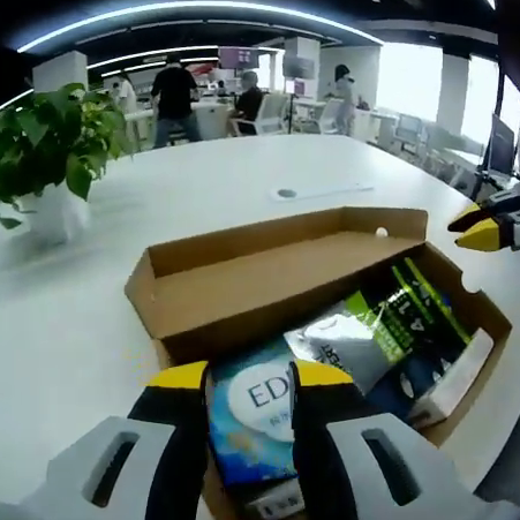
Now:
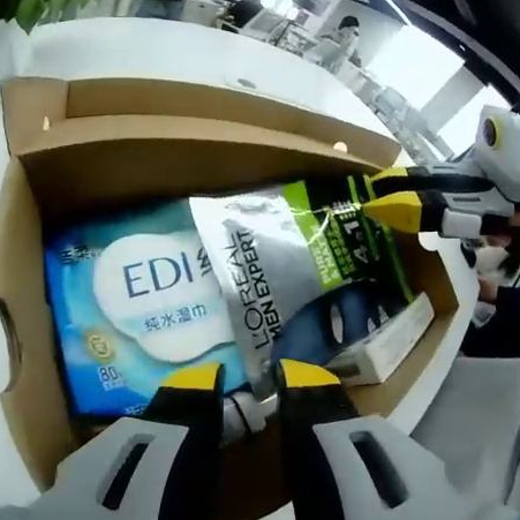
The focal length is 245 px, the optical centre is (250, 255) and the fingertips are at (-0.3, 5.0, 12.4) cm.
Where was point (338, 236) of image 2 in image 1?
[395, 320]
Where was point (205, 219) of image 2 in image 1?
[297, 344]
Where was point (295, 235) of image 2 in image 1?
[362, 333]
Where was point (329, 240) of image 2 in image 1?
[388, 327]
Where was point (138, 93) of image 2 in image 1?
[208, 246]
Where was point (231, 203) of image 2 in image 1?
[312, 327]
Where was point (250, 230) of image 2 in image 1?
[329, 341]
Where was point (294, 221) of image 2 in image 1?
[360, 323]
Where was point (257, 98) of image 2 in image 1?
[303, 216]
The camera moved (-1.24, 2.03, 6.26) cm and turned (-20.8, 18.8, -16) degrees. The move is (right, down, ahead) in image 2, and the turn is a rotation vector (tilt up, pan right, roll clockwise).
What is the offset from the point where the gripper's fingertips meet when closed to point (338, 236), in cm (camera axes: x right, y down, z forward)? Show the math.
Match in image 1: (395, 320)
Lens distortion: too large to triangulate
Depth by eye ~ 16.6 cm
Right of the camera ~ 6.2 cm
Down from the camera ~ -1.3 cm
Offset = (right, down, depth) - fingertips = (6.2, -1.3, 16.6) - (-0.3, 5.0, 12.4) = (6.5, -6.3, 4.2) cm
Between the fingers? no
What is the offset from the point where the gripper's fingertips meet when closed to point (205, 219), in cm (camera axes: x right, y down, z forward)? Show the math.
Match in image 1: (297, 344)
Lens distortion: too large to triangulate
Depth by eye ~ 13.3 cm
Right of the camera = (x - centre x) * depth / focal length = (205 - 250) * 13.3 / 245 = -2.4 cm
Down from the camera = (y - centre y) * depth / focal length = (219 - 255) * 13.3 / 245 = -2.0 cm
Offset = (right, down, depth) - fingertips = (-2.4, -2.0, 13.3) - (-0.3, 5.0, 12.4) = (-2.1, -7.0, 0.9) cm
Between the fingers? no
